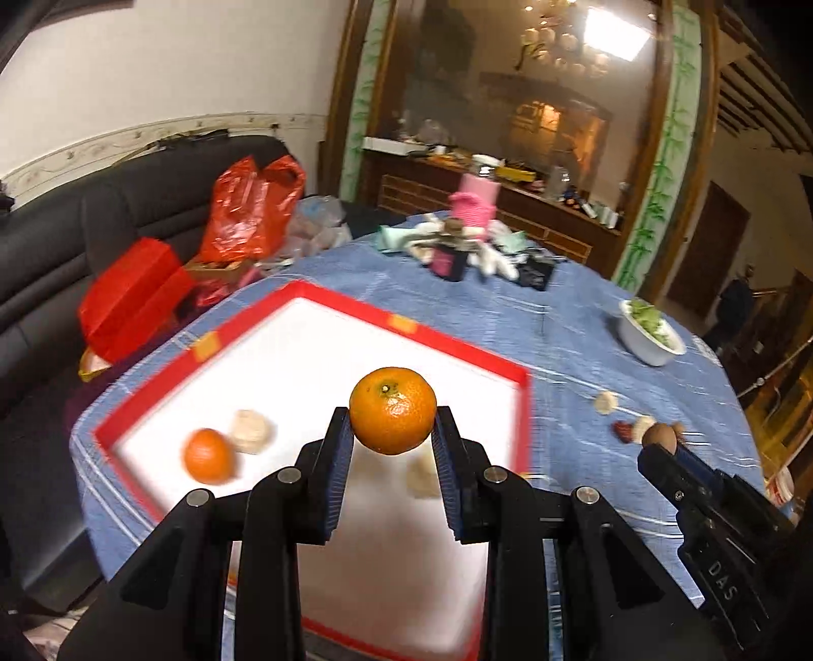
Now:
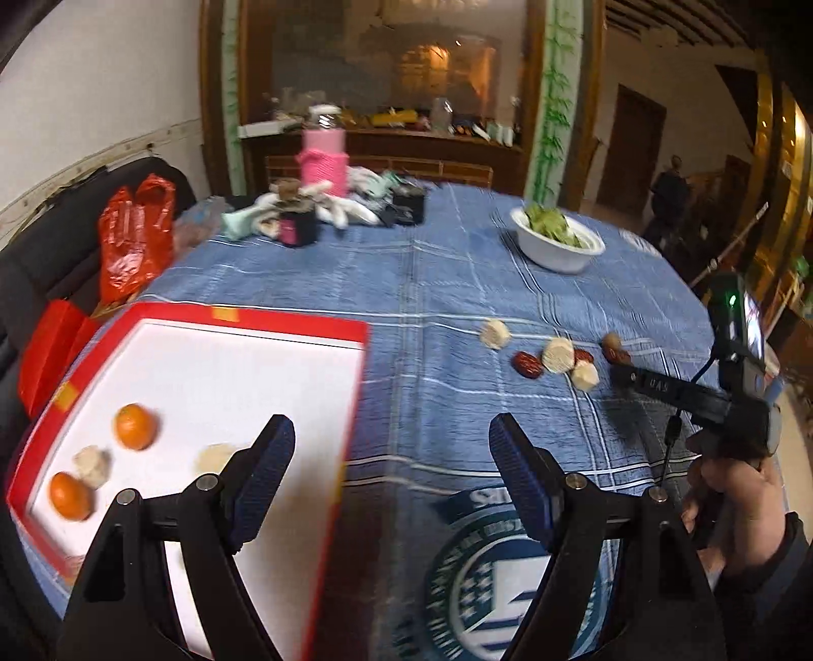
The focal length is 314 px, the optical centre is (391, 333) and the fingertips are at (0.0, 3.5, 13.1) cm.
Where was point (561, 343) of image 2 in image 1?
[646, 421]
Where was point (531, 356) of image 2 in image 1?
[626, 426]
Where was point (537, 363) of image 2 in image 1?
[629, 432]
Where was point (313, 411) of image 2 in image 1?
[482, 430]
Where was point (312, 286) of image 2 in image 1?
[466, 321]
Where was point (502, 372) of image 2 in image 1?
[606, 433]
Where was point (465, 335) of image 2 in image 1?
[582, 398]
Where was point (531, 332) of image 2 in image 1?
[627, 408]
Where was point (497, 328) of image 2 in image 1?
[609, 399]
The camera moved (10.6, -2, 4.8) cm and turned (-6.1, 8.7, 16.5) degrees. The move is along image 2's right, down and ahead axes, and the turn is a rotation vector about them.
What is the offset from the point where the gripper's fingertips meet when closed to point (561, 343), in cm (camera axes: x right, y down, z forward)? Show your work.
Match in image 1: (646, 421)
Lens distortion: too large to triangulate
Depth ≈ 24.6 cm
Right of the camera ≈ 14.9 cm
Down from the camera ≈ 0.9 cm
Offset = (right, down, depth) − fingertips = (14.9, 0.9, 24.6) − (0.0, 3.5, 13.1) = (14.9, -2.6, 11.5) cm
Between the fingers? no
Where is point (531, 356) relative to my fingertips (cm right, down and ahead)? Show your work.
Match in image 1: (626, 426)
Lens distortion: too large to triangulate
Depth ≈ 25.1 cm
Right of the camera ≈ 12.1 cm
Down from the camera ≈ 1.9 cm
Offset = (right, down, depth) − fingertips = (12.1, 1.9, 25.1) − (0.0, 3.5, 13.1) = (12.1, -1.6, 12.0) cm
Between the fingers? no
